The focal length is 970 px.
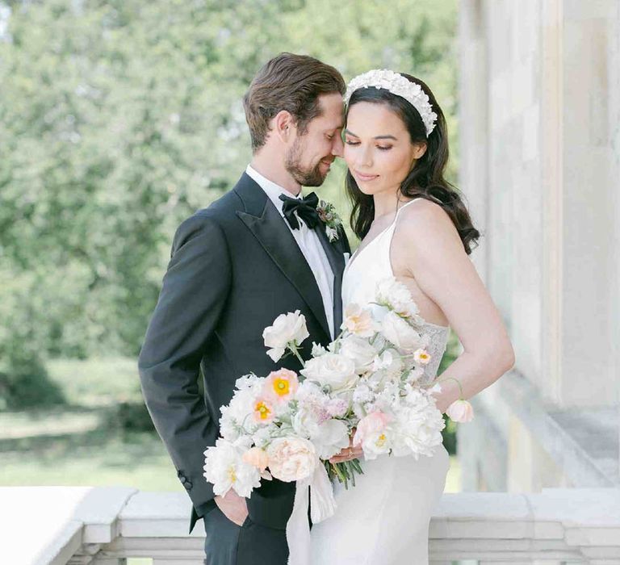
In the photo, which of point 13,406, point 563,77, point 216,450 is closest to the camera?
point 216,450

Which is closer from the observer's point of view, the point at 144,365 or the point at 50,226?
the point at 144,365

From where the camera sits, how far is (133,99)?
15.1 metres

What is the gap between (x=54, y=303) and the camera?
54.3 ft

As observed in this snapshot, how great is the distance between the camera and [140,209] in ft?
52.7

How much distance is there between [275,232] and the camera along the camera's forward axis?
8.11 ft

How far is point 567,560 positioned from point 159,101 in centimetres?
1338

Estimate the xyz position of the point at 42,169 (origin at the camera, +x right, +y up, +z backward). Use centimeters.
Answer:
(-428, 182, -1552)

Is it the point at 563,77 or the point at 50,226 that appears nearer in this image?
the point at 563,77

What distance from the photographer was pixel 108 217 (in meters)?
16.2

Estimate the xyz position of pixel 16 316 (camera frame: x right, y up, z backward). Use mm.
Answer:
(-5015, -586, -16562)

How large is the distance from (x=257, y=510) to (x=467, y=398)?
0.56 m

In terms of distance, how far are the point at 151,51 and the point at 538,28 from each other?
35.7 feet

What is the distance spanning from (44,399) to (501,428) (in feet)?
51.8

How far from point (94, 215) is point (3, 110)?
2.21 m

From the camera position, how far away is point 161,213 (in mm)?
15773

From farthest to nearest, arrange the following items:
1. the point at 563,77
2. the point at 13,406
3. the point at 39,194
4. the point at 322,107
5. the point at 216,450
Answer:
the point at 13,406, the point at 39,194, the point at 563,77, the point at 322,107, the point at 216,450

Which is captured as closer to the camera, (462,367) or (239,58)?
(462,367)

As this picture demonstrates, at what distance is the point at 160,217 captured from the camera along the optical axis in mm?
15875

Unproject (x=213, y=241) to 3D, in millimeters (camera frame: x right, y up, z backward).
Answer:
(-236, 100, -2369)

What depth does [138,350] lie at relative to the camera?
17734mm

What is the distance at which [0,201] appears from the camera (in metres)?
16.0

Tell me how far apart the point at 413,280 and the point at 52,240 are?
14856 millimetres
